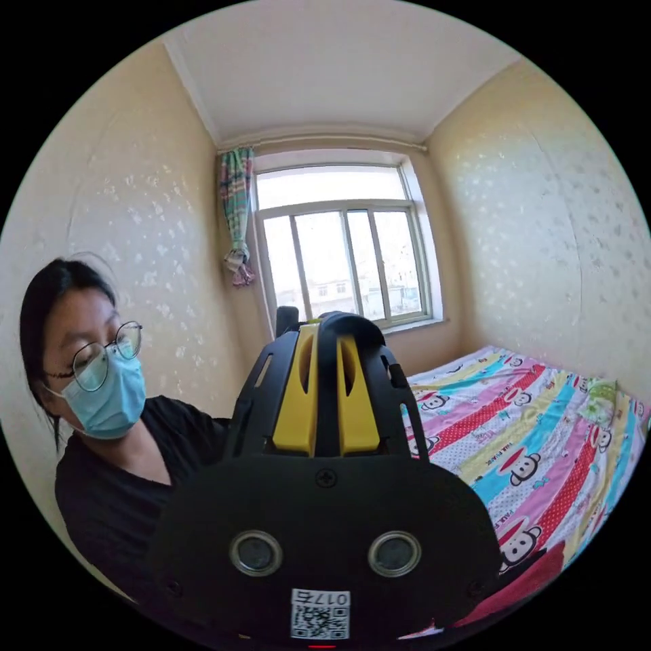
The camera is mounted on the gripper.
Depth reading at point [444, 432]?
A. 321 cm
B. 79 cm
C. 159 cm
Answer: B
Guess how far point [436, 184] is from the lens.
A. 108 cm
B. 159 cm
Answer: B
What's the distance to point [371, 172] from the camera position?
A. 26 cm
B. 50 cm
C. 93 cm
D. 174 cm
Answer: D
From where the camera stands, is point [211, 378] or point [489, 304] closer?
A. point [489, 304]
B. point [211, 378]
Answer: B
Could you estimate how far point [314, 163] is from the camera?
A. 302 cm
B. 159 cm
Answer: B
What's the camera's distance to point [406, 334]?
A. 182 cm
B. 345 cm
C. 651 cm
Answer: A
